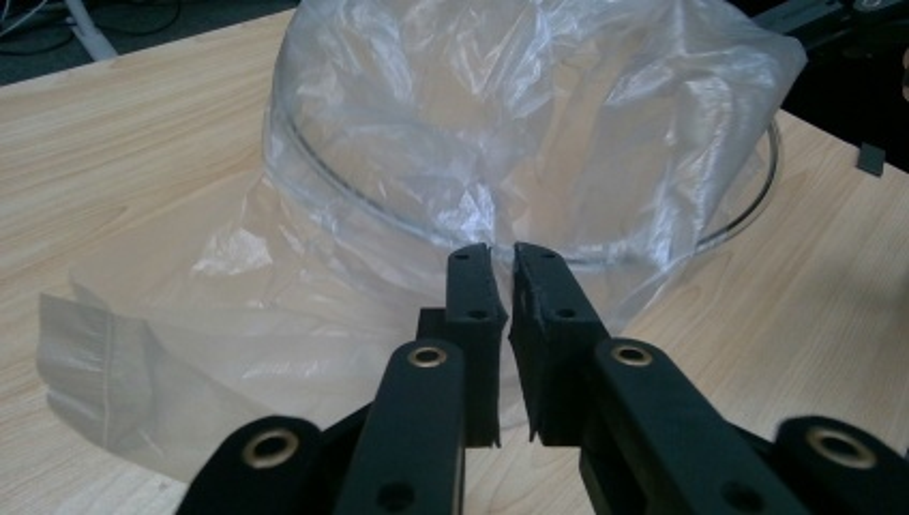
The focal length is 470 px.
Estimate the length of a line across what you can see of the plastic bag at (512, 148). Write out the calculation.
Actual span ≈ 37.5 cm
Endpoints: (41, 312), (799, 50)
Span in the image = √((799 - 41)² + (312 - 50)²) = 802 px
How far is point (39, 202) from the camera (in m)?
0.29
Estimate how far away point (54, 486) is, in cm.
20.4
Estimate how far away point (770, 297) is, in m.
0.32
